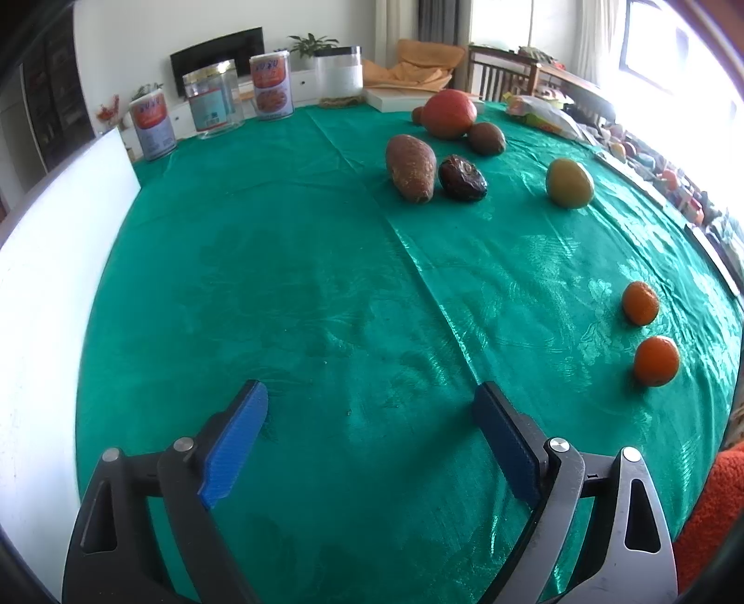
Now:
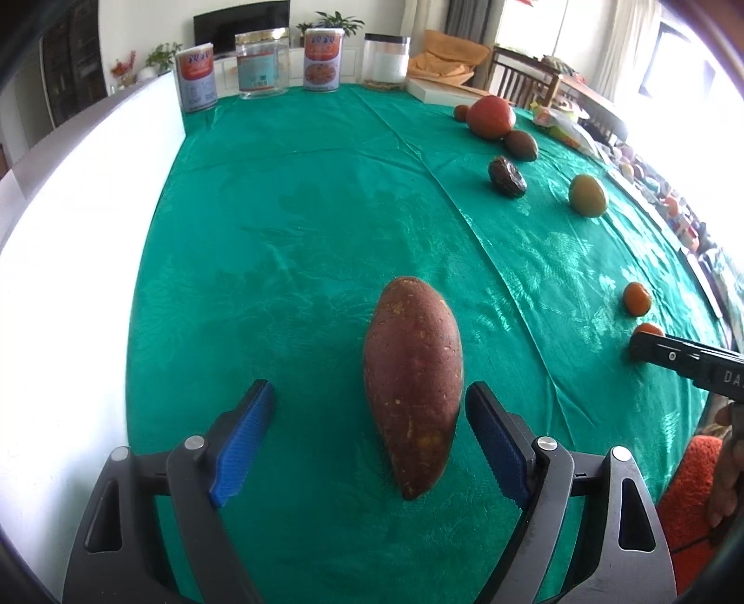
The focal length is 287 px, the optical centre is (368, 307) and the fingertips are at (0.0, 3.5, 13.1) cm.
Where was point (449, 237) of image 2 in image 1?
[375, 269]
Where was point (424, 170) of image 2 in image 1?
[360, 188]
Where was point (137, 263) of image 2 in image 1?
[82, 331]
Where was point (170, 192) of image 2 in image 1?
[116, 252]
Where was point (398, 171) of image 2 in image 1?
[330, 196]
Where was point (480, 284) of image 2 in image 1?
[408, 326]
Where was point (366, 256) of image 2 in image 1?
[270, 308]
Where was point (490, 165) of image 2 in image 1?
[440, 168]
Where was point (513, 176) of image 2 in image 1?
[466, 176]
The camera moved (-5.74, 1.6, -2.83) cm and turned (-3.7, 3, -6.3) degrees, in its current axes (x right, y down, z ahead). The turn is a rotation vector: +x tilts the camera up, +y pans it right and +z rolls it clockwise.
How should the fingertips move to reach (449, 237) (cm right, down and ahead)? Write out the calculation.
Match in image 1: (375, 269)
Lens distortion: small
Without the rotation = (375, 269) rotated by (3.7, -3, 6.3) degrees = (365, 250)
Shift in x = 365 - 449 = -84 px
Pixels from centre = 365 - 368 = -3 px
Depth = (focal length × move right - pixels from centre × move ahead) / shift = (287 × (-5.74) - (-3) × (-2.83)) / (-84) = (-1647.38 - 8.49) / (-84) = -1655.87 / (-84) = 19.7 cm
Right of the camera ≈ 5.9 cm
Down from the camera ≈ -5.1 cm
From the fingertips = (right, down, depth) - fingertips = (5.9, -5.1, 19.7) - (0.0, 3.5, 13.1) = (5.9, -8.6, 6.6) cm
Would closing now pinch that exact spot? no
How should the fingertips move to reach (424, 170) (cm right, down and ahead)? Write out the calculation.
Match in image 1: (360, 188)
Lens distortion: too large to triangulate
Depth by eye ≈ 23.9 cm
Right of the camera ≈ 5.1 cm
Down from the camera ≈ -12.6 cm
From the fingertips = (right, down, depth) - fingertips = (5.1, -12.6, 23.9) - (0.0, 3.5, 13.1) = (5.1, -16.1, 10.8) cm
Would closing now pinch that exact spot? no
